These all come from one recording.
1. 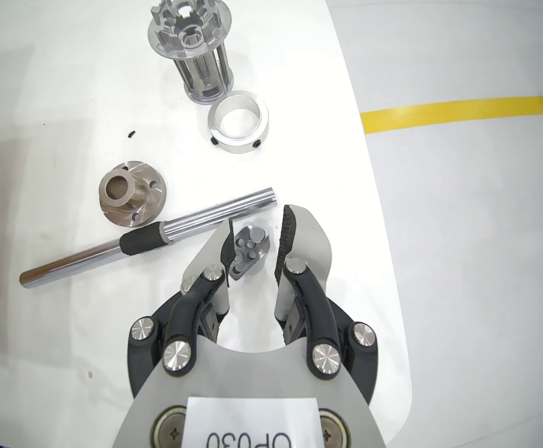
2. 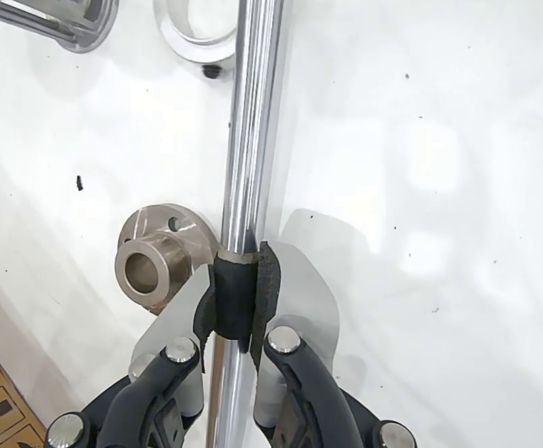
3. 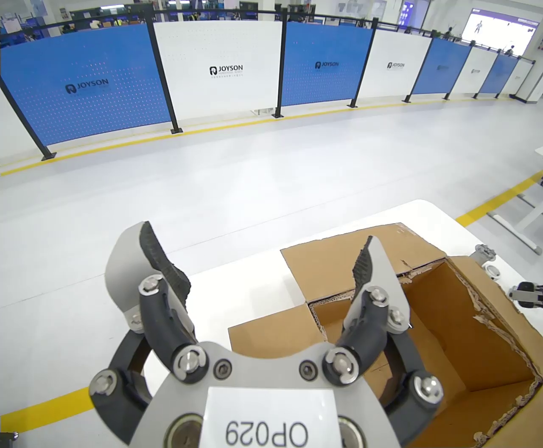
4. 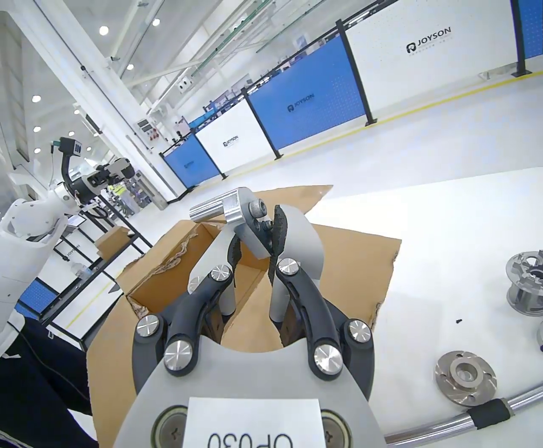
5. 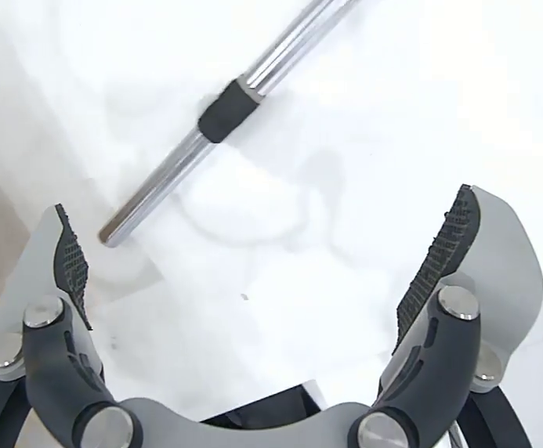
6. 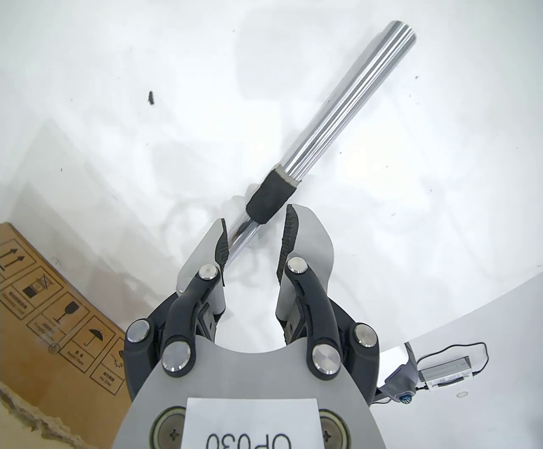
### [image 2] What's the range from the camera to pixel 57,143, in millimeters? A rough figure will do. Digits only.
169

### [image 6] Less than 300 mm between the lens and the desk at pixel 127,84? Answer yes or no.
Yes.

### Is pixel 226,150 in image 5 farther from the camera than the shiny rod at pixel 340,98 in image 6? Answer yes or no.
Yes.

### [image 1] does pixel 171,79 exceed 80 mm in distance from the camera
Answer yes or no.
Yes.

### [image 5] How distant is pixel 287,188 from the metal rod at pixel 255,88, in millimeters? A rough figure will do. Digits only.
60

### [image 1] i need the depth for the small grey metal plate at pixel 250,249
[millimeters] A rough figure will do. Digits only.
148

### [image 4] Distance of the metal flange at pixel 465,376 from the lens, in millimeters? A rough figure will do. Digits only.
184

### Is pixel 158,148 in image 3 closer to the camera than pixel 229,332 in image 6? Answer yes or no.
No.

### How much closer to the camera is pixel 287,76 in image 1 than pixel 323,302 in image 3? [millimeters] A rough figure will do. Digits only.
123

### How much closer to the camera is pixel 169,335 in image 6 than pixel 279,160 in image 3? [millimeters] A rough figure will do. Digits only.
2038

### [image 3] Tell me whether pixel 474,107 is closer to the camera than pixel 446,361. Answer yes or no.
No.

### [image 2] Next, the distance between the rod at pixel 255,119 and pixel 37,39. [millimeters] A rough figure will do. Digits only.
149

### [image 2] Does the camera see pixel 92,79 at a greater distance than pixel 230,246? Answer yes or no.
Yes.

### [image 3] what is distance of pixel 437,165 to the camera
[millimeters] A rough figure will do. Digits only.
2199

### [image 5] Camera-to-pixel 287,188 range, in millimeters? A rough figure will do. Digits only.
219

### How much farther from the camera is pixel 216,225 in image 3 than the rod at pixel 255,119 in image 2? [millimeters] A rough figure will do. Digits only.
1382

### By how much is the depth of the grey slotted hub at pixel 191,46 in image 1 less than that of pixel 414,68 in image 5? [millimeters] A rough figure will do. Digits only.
55

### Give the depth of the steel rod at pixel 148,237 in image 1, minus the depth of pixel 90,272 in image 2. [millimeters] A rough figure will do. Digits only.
-28

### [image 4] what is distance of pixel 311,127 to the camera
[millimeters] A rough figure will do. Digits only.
2883

